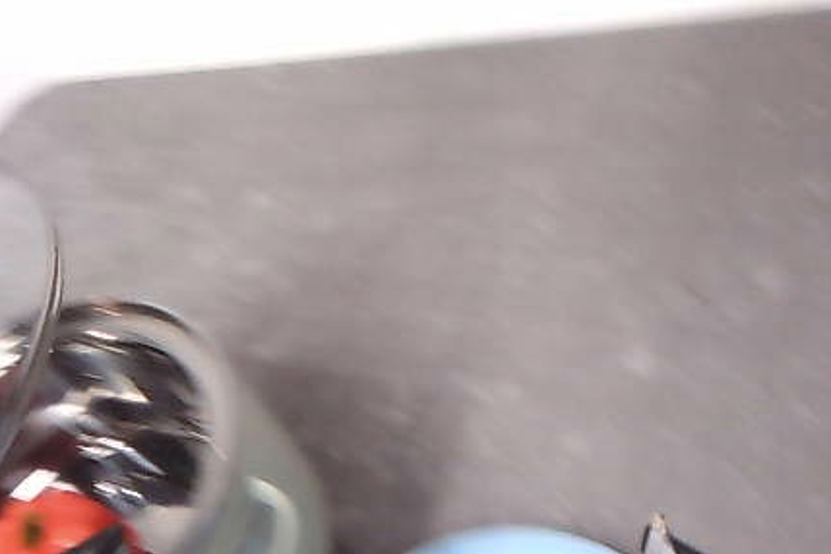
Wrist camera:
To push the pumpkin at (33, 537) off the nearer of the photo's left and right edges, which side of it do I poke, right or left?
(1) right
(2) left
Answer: (1) right
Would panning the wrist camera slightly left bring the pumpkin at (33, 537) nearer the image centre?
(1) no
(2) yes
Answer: (2) yes
